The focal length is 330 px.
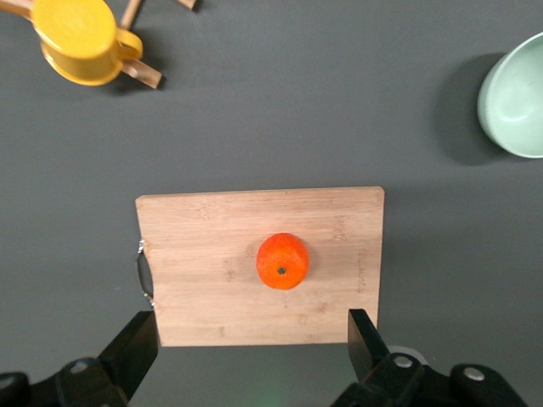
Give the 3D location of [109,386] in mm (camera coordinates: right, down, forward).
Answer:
(-45, 49, 89)

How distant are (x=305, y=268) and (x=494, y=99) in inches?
12.14

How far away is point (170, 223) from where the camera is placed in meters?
0.45

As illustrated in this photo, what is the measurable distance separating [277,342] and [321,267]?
14.0 cm

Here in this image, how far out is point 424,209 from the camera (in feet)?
1.47

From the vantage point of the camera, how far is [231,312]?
0.49m

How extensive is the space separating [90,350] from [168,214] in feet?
0.91

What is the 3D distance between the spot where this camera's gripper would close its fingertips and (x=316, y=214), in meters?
0.29

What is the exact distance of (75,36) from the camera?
0.975 feet

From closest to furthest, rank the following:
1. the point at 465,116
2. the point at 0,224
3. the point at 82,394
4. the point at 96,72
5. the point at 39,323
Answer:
1. the point at 82,394
2. the point at 96,72
3. the point at 465,116
4. the point at 0,224
5. the point at 39,323

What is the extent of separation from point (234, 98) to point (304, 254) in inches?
8.51

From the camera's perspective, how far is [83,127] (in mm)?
426

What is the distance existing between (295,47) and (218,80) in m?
0.10

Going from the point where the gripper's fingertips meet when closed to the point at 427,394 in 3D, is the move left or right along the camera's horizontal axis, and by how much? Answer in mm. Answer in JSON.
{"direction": "right", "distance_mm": 57}

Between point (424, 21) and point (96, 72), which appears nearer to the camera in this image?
point (96, 72)

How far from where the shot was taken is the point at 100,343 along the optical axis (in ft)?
1.70

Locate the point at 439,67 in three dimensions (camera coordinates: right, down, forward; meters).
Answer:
(0.201, -0.171, 0.398)

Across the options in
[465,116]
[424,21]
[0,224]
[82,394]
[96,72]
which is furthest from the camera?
[0,224]

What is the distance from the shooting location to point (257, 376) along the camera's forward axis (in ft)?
1.74

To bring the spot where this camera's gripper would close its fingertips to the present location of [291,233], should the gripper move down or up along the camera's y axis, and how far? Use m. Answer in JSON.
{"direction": "up", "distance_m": 0.026}

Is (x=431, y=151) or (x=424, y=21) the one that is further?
(x=431, y=151)

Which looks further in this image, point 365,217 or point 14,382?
point 365,217

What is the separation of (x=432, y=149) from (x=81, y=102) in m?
0.46

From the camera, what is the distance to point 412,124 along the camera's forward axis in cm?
41.7

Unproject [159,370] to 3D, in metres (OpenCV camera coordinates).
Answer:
(-0.187, 0.267, 0.531)

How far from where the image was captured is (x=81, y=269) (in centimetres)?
48.3

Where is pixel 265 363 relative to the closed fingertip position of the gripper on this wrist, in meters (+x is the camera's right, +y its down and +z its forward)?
(-0.004, 0.187, 0.358)
